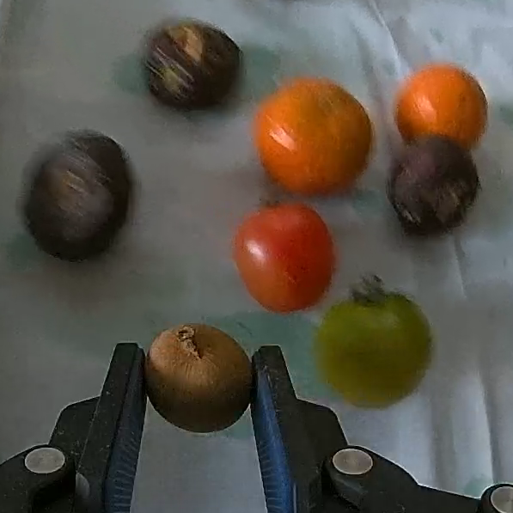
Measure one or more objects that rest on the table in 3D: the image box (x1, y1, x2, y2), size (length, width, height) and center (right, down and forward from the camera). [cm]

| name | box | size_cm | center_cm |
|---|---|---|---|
| green tomato | [315, 278, 432, 407] | [3.3, 3.0, 3.1] | [3.3, 3.1, 15.9] |
| red tomato | [234, 203, 335, 313] | [2.9, 2.9, 2.7] | [0.7, 0.4, 16.8] |
| dark purple fruit | [22, 131, 133, 261] | [3.5, 3.3, 3.1] | [-5.6, -1.5, 16.0] |
| dark purple fruit | [387, 135, 479, 235] | [3.2, 2.9, 2.8] | [6.5, -2.3, 19.1] |
| dark purple fruit | [145, 21, 241, 110] | [3.5, 2.6, 2.5] | [-2.4, -7.1, 19.3] |

